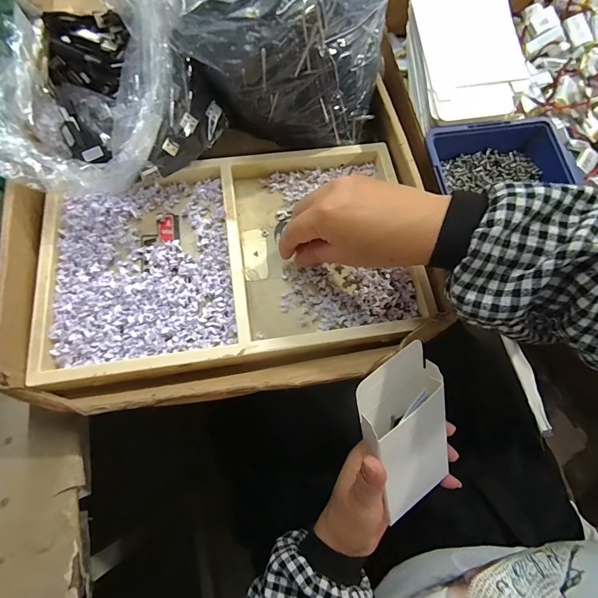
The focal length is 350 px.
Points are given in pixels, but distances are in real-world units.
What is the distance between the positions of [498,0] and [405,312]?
0.325m

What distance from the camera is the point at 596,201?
0.683 feet

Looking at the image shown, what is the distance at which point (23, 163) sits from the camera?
0.911 feet

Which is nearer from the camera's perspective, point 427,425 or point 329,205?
point 329,205

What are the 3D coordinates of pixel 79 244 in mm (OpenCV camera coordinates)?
(-193, -48, 311)

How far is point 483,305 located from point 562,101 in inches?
11.75

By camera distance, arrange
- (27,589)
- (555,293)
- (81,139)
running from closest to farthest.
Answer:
1. (555,293)
2. (27,589)
3. (81,139)

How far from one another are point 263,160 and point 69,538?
0.349 meters

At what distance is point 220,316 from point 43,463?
0.170 meters

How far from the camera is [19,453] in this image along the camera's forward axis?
273mm

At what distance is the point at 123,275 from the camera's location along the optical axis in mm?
309

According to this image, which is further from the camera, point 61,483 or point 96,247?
point 96,247

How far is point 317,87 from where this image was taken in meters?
0.309

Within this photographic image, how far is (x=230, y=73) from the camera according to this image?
290mm

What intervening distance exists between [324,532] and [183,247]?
0.270 meters

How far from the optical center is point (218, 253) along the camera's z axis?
32.2 centimetres

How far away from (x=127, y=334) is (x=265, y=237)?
0.147 metres

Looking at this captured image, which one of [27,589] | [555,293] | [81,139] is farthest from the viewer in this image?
[81,139]

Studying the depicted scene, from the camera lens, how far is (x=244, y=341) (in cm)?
28.1

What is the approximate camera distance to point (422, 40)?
0.342 metres

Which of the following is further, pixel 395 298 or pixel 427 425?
pixel 395 298

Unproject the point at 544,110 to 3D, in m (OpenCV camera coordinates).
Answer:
(0.255, -0.195, 0.367)

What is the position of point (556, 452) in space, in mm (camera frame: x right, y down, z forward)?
(571, 340, 782)
